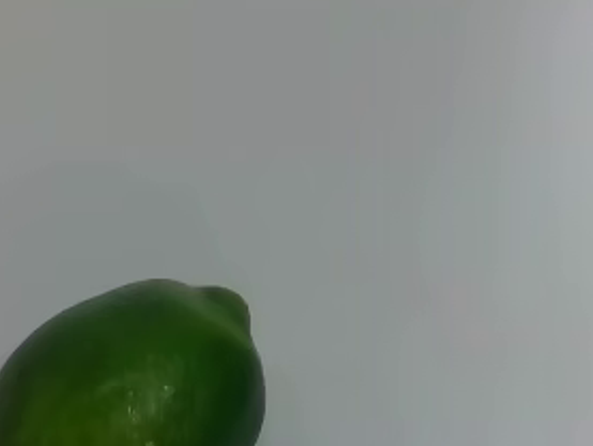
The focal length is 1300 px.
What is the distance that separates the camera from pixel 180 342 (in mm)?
348

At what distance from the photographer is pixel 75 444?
0.33m

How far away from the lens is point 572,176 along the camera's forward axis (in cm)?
45.2

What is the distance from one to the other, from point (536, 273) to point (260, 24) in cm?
14.5

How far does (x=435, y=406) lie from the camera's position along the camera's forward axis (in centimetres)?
40.3

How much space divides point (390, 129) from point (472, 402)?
0.11m

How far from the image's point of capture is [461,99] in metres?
0.47

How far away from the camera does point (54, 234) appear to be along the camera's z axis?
17.36 inches

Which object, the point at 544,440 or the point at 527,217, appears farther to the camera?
the point at 527,217

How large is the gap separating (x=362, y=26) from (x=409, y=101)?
39mm

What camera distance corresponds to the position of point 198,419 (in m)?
0.34

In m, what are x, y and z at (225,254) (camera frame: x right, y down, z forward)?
(-0.024, 0.010, 0.436)

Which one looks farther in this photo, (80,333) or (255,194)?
(255,194)

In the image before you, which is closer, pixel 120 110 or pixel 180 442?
pixel 180 442

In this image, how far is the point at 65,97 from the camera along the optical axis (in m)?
0.47

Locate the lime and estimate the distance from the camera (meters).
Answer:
[120, 417], 0.335 meters

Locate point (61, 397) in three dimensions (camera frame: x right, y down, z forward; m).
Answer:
(-0.061, 0.045, 0.339)

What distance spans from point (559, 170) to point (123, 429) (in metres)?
0.19
